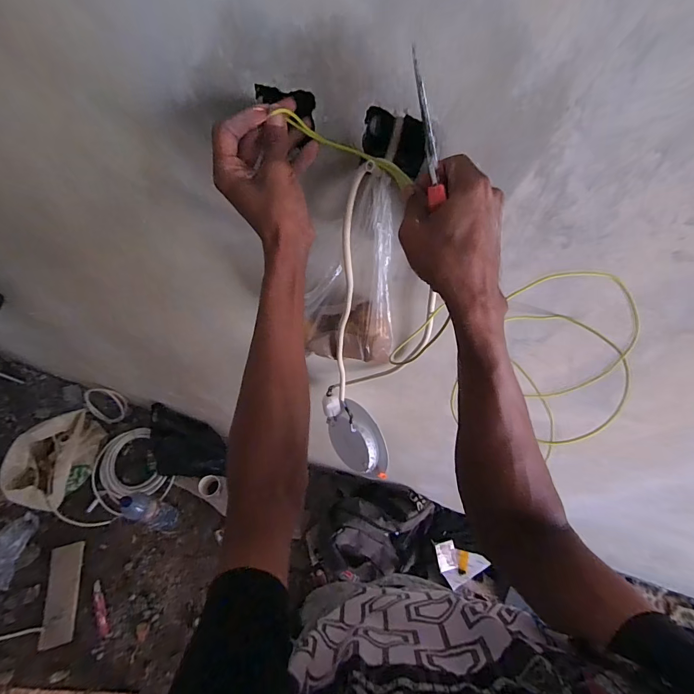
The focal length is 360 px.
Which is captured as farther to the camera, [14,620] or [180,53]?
[14,620]

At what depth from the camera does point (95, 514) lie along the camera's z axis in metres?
1.338

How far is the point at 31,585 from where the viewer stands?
1235 millimetres

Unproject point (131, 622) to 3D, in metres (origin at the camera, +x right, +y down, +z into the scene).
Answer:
(-0.712, 0.913, 1.206)

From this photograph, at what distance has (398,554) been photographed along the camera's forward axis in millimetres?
1197

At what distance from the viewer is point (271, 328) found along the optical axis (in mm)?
345

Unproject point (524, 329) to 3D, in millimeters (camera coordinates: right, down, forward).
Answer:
(232, -22, 477)

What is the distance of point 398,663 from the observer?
26.6cm

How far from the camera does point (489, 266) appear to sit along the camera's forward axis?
10.88 inches

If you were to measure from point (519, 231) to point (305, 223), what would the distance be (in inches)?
8.32

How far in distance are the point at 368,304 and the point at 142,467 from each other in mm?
1423

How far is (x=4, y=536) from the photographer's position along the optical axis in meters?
1.208

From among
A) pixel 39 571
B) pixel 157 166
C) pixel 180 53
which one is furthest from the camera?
pixel 39 571

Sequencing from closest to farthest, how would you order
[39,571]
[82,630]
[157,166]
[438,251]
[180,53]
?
1. [438,251]
2. [180,53]
3. [157,166]
4. [82,630]
5. [39,571]

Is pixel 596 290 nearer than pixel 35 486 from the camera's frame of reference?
Yes

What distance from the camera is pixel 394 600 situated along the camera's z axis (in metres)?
0.435

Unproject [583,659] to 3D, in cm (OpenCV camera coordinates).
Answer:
(15.3, 20.2, 23.6)

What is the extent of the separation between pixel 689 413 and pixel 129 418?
5.550 ft

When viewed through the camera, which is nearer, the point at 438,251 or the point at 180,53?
the point at 438,251

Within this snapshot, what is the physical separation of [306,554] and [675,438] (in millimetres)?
1157

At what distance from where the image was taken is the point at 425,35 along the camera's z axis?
26.2 cm

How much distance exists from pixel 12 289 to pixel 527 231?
1.239 metres

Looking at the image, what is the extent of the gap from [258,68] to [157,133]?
0.531 ft
